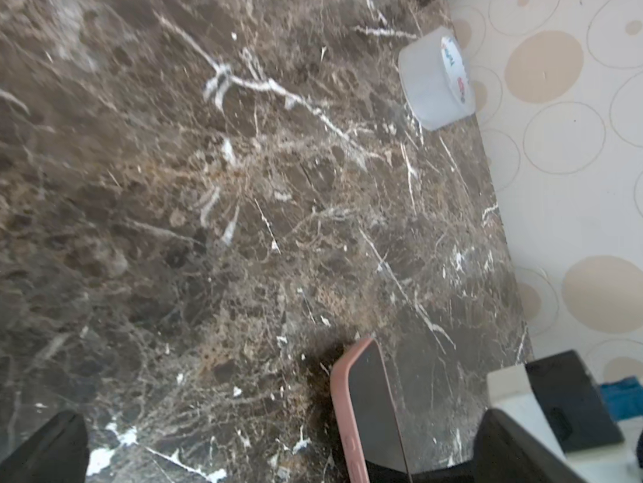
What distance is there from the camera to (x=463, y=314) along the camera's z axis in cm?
43.9

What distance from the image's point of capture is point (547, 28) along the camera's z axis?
644 millimetres

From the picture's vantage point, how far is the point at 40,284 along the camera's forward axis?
5.29 inches

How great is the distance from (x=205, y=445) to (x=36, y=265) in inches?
4.04

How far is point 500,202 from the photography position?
0.70m

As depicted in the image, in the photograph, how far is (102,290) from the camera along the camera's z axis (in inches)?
5.97

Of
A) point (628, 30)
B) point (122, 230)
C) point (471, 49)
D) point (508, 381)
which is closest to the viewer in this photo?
point (122, 230)

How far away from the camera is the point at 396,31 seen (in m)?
0.45

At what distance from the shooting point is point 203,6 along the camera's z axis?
22.1 centimetres

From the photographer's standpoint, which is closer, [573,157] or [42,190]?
[42,190]

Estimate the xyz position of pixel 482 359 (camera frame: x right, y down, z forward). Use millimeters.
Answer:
(168, 116, 454)

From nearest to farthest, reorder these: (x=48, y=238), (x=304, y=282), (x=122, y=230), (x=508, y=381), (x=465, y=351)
1. (x=48, y=238)
2. (x=122, y=230)
3. (x=508, y=381)
4. (x=304, y=282)
5. (x=465, y=351)

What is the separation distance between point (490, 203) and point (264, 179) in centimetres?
45.3

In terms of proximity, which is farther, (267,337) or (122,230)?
(267,337)

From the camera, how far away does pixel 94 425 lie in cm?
14.2

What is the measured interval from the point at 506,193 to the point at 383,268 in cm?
45.4

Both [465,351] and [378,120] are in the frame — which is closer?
[378,120]

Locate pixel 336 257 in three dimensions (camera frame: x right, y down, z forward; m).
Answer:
(0.009, 0.010, 0.281)

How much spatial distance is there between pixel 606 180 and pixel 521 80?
19.1 centimetres

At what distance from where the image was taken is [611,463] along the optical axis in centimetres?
19.1

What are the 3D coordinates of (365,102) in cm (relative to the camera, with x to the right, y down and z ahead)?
(3.8, -12.0, 36.0)

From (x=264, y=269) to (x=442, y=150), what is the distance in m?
0.34

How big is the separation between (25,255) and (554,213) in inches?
27.55
